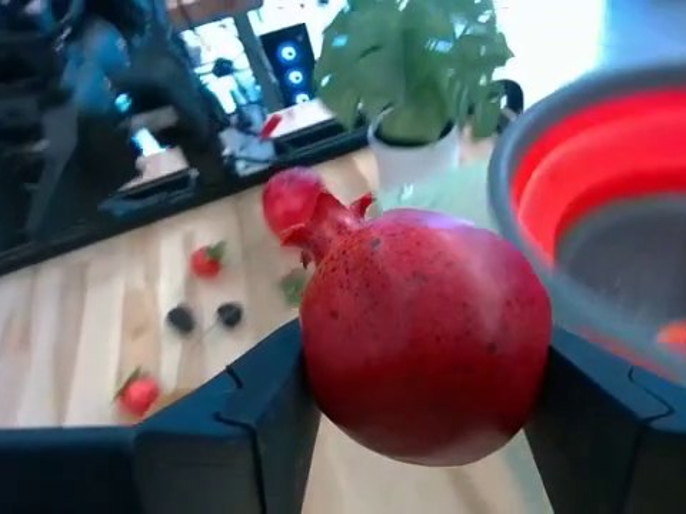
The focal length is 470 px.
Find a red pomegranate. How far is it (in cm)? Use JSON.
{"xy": [426, 309], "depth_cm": 7.5}
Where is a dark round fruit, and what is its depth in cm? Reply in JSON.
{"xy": [229, 309], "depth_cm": 45.3}
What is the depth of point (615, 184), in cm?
27.0
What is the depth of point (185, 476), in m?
0.043
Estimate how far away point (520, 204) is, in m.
0.224
